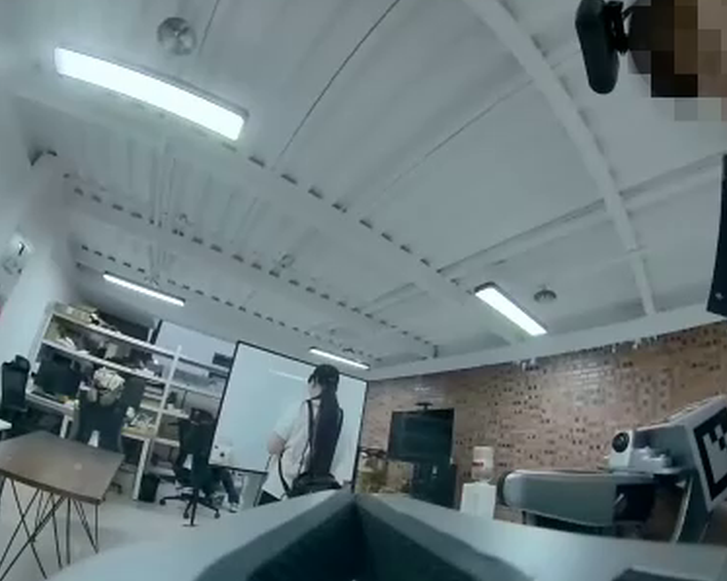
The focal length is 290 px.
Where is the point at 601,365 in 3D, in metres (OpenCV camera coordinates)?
(3.743, 1.064, 3.795)

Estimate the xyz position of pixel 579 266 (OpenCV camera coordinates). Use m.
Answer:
(2.857, -0.396, 3.445)

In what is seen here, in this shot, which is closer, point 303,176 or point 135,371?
point 303,176

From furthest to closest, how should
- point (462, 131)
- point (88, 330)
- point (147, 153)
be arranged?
point (88, 330)
point (147, 153)
point (462, 131)

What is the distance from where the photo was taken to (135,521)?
232.2cm

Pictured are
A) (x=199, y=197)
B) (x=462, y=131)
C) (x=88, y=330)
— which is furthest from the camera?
(x=88, y=330)

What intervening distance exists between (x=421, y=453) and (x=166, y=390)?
16.407ft

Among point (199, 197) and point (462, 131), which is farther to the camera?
point (199, 197)

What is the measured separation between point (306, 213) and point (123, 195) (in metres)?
2.797

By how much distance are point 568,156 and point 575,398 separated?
3633mm

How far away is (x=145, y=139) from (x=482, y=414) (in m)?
6.297

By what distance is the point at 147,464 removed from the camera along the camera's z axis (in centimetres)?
392.2

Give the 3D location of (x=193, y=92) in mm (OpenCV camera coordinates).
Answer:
(-1109, -1359, 1663)

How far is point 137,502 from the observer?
9.492 ft

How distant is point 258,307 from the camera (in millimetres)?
6313

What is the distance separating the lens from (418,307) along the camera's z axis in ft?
17.125

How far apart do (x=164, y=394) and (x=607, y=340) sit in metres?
7.846

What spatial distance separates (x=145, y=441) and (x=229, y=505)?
1.814 m

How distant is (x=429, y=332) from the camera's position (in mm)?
6118

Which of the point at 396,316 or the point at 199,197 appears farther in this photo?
the point at 396,316

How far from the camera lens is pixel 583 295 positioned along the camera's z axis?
3.959m

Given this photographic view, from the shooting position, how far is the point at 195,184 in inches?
126.55

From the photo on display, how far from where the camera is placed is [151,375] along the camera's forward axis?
4.776 meters
